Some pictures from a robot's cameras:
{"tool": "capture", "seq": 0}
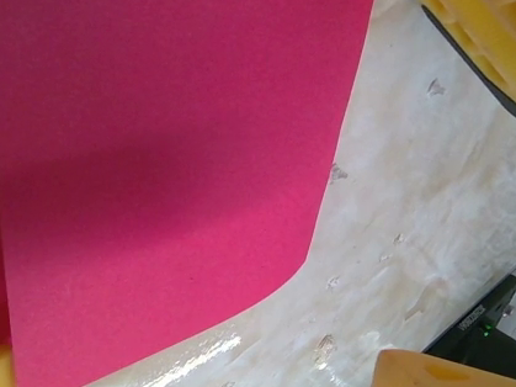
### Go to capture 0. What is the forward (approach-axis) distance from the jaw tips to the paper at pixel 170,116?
0.8in.

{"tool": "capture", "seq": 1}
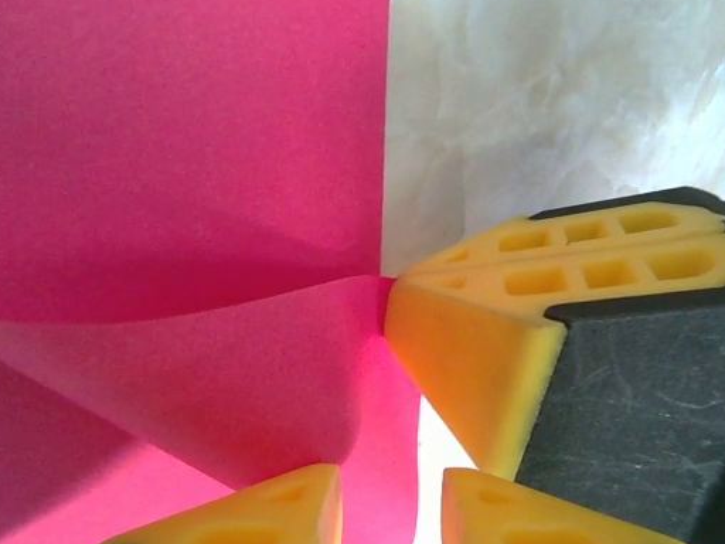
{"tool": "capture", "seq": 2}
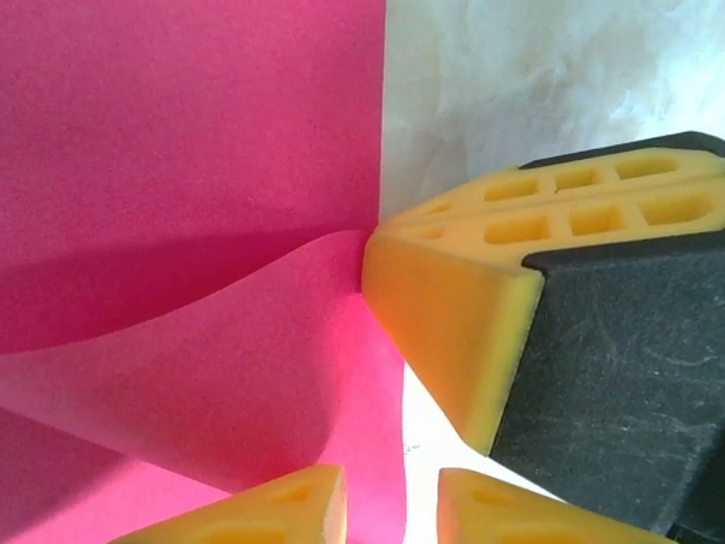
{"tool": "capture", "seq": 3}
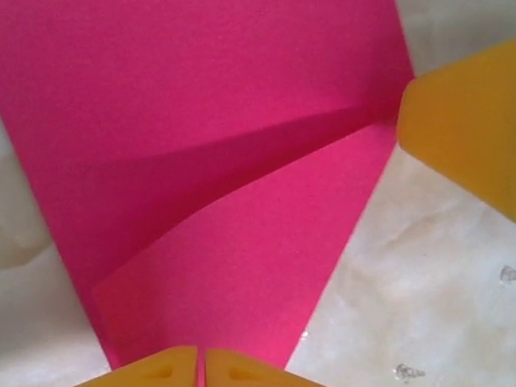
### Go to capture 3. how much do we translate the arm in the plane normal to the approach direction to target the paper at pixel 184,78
Left 0.2in; up 1.8in.

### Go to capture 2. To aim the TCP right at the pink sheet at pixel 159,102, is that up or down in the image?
Up.

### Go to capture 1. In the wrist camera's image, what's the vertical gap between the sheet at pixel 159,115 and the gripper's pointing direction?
Up 2.3in.

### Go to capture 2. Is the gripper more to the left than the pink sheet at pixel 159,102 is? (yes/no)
No.

